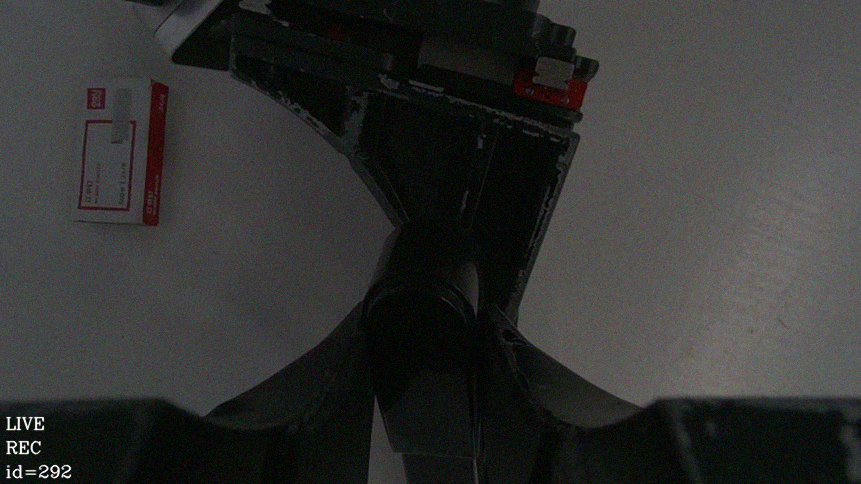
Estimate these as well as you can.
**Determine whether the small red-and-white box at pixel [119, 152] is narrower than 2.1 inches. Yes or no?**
yes

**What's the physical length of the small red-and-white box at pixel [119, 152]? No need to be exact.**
3 inches

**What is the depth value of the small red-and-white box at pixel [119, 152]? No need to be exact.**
9 inches

